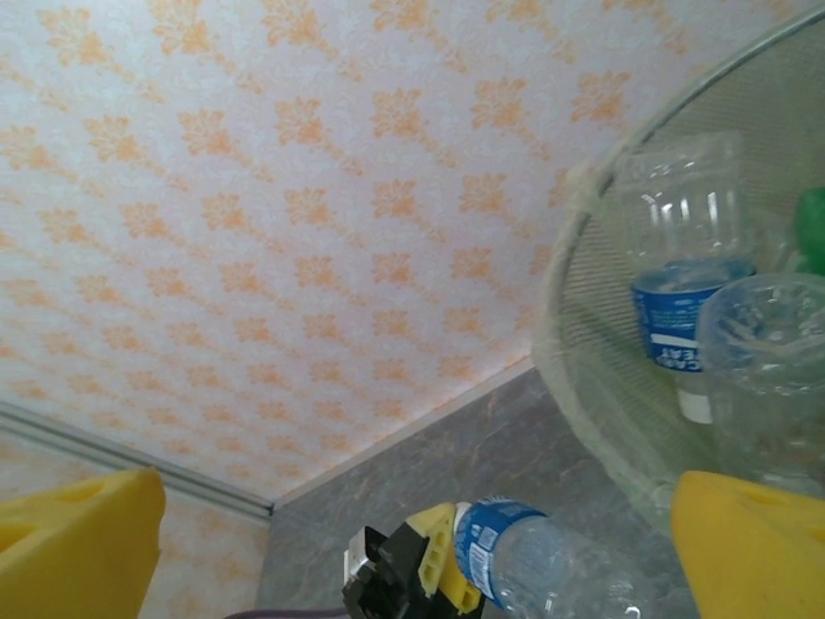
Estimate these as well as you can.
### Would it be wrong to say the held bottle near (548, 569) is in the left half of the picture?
yes

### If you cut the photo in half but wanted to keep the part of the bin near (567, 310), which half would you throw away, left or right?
left

